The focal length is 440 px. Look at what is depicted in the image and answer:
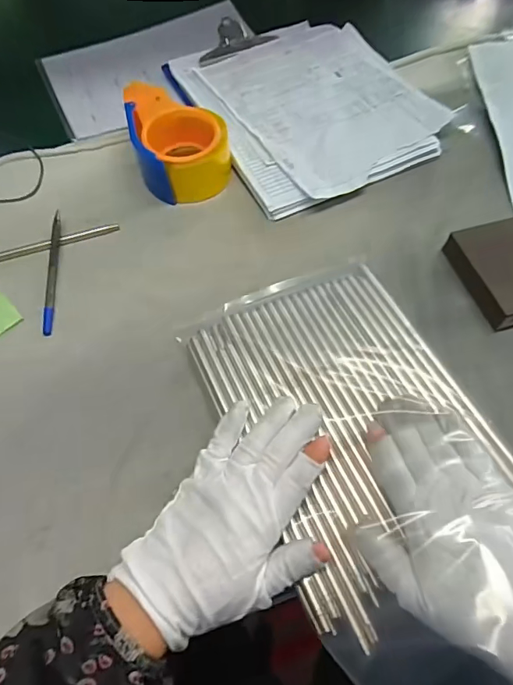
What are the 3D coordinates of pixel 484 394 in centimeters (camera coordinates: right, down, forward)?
(18.4, 4.2, 35.4)

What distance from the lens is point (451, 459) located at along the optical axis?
29.1 centimetres

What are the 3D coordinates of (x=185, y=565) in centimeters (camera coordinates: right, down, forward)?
(-4.2, 13.1, 25.9)

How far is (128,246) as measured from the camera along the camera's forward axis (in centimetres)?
44.4

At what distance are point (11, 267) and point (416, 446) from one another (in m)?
0.395

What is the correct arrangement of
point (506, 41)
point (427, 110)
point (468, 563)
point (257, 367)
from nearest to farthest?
point (468, 563) → point (257, 367) → point (427, 110) → point (506, 41)

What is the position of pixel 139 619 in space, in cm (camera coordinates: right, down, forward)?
(-6.3, 15.1, 23.9)

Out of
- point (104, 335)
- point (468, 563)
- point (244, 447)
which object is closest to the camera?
point (468, 563)

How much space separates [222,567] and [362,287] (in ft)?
0.821

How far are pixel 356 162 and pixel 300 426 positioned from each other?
0.314 meters

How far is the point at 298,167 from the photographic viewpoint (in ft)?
1.561

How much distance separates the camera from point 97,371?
15.02 inches

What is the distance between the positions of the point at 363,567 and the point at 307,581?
3.7 centimetres

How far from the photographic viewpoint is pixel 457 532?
0.812 ft

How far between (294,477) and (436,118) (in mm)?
442

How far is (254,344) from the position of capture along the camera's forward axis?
36.7 centimetres

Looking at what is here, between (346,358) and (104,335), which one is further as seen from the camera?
(104,335)

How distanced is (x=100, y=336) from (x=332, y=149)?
323 millimetres

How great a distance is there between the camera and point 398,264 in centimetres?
41.5

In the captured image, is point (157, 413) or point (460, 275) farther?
point (460, 275)

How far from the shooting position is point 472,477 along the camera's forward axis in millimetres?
281

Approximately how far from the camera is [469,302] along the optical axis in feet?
1.293

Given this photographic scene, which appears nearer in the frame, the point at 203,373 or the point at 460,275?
the point at 203,373
